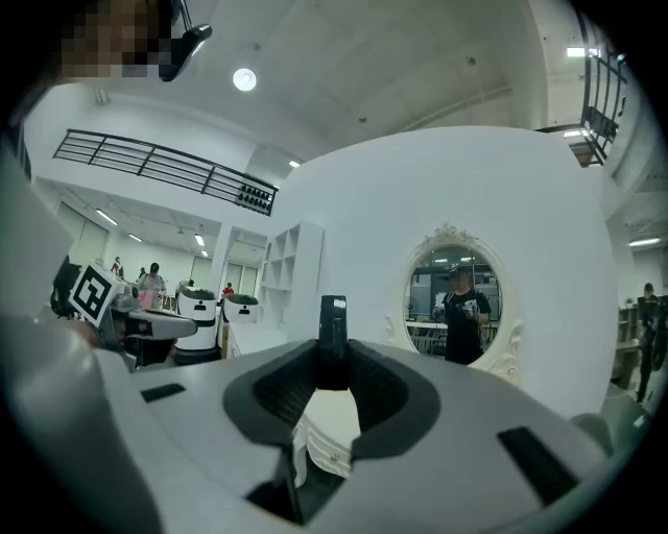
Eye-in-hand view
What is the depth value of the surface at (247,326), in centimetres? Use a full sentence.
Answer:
The surface at (247,326) appears at a camera distance of 165.3 centimetres.
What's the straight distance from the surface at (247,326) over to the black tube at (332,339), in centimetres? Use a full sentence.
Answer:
A straight line from the surface at (247,326) to the black tube at (332,339) would be 197.0 centimetres long.
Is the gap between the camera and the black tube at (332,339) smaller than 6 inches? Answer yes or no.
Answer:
yes
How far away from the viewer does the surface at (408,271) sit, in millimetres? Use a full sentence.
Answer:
The distance from the camera to the surface at (408,271) is 749 millimetres.
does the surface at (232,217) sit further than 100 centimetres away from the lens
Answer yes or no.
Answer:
yes
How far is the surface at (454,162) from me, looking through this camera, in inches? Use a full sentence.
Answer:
Seen from the camera, the surface at (454,162) lies at a depth of 26.3 inches.
